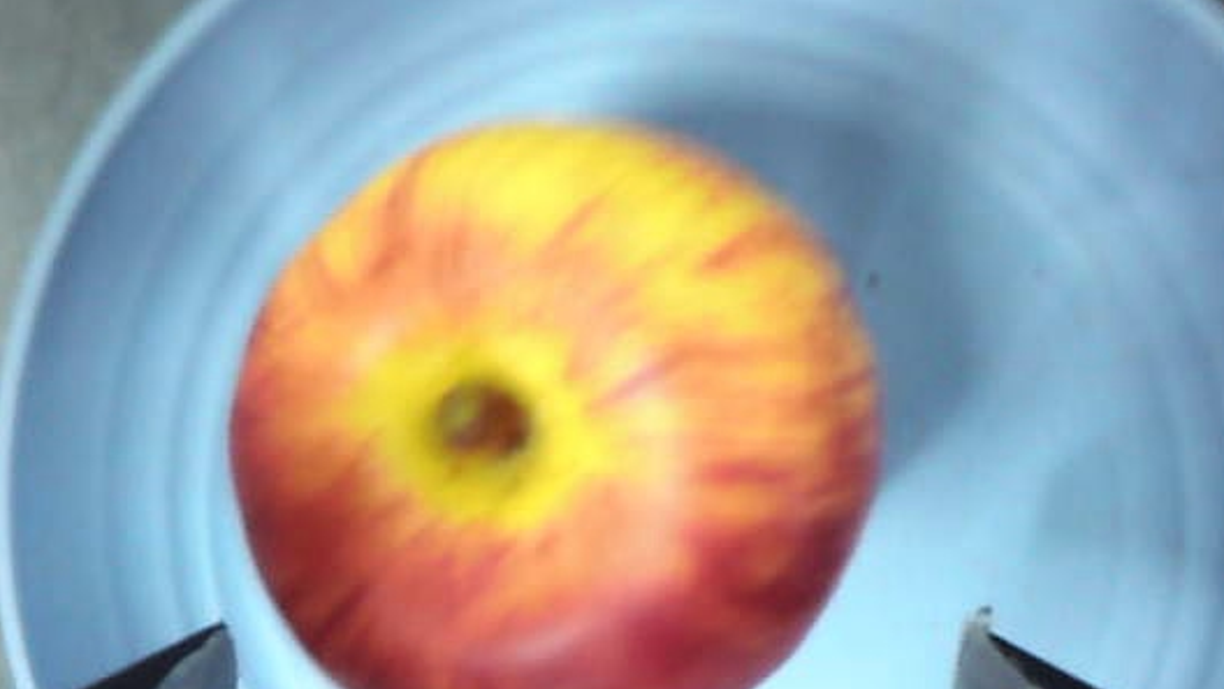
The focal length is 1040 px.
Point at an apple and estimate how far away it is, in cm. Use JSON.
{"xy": [557, 409], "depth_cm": 9.6}
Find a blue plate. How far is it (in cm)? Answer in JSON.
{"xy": [1067, 186], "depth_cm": 14.0}
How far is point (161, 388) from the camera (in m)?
0.156
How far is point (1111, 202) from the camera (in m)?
0.139
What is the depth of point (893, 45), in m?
0.138
